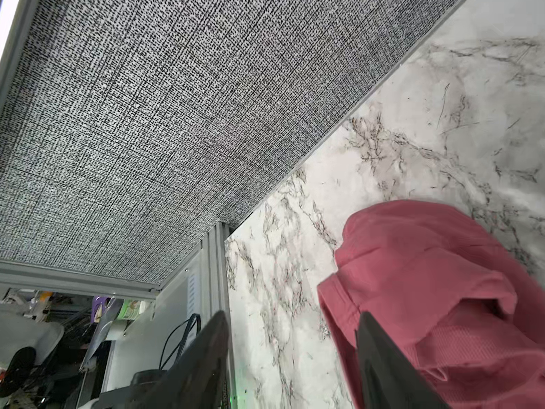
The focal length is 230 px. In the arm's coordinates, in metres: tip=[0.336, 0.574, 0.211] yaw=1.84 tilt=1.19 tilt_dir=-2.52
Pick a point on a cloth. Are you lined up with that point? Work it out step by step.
Cloth: at (475, 325)
Going straight down, the gripper lands at: (426, 344)
Error right in the image ≈ 0.049 m
Error up in the image ≈ 0.006 m
Image right, in the arm's axes = (cos(yaw), sin(yaw)) = (cos(1.84), sin(1.84)) = (-0.266, 0.964)
Image up, in the arm's axes = (-sin(yaw), cos(yaw)) = (-0.964, -0.266)
Move = error right × image right + error up × image up = 0.049 × (-0.266, 0.964) + 0.006 × (-0.964, -0.266) = (-0.019, 0.046) m
Target = tip + move = (0.336, 0.574) + (-0.019, 0.046) = (0.317, 0.620) m
Distance to move = √((-0.019)² + 0.046²) = 0.050 m
Lined up (within 0.02 m)? 0.050 ≥ 0.02, so no
